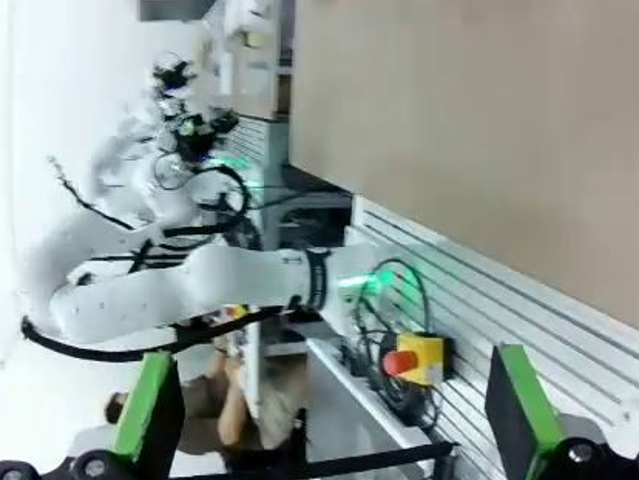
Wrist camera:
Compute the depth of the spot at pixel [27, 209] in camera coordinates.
473.1 centimeters.
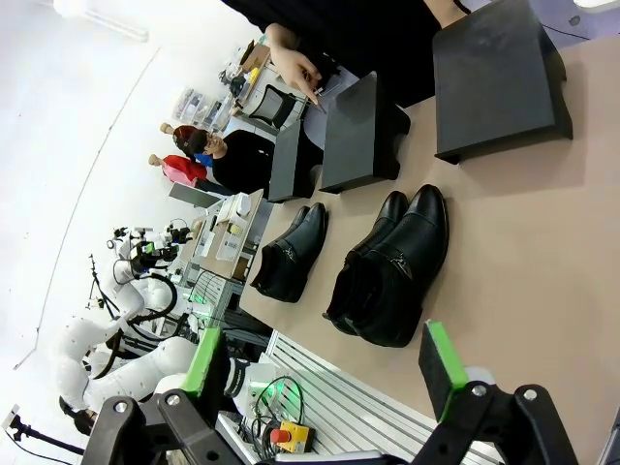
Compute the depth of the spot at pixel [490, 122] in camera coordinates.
43.8 centimeters.
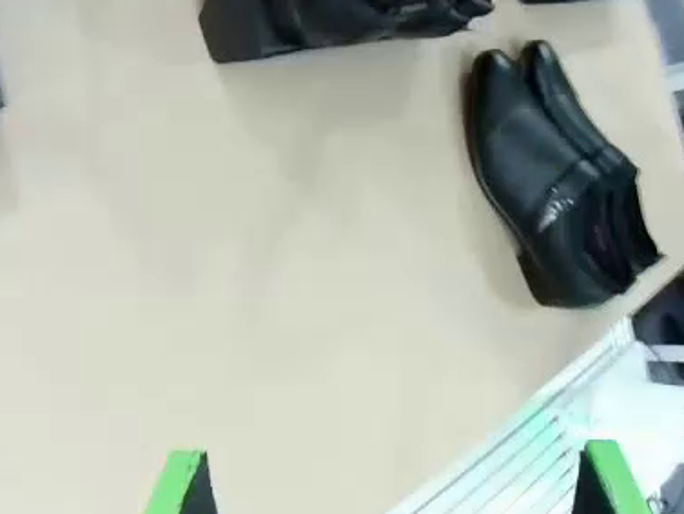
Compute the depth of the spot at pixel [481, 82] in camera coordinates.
59.8 centimeters.
